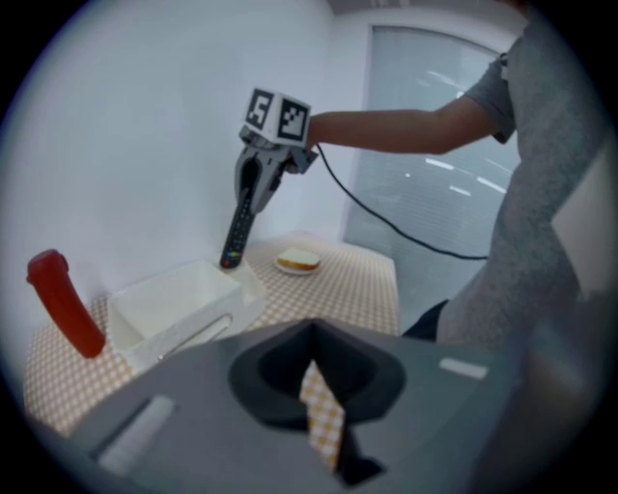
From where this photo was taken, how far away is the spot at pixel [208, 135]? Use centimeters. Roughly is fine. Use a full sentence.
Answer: The depth of the spot at pixel [208, 135] is 32 cm.
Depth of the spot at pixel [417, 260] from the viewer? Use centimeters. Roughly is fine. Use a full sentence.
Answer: The spot at pixel [417, 260] is at a depth of 68 cm.
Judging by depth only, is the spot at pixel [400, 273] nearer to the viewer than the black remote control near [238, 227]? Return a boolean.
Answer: false
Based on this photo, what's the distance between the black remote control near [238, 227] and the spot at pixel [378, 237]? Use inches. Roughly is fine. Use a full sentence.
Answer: The actual distance between the black remote control near [238, 227] and the spot at pixel [378, 237] is close to 28 in.
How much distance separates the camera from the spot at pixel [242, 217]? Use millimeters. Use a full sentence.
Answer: The range from the camera to the spot at pixel [242, 217] is 237 mm.
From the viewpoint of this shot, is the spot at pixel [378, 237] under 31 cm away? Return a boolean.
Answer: false
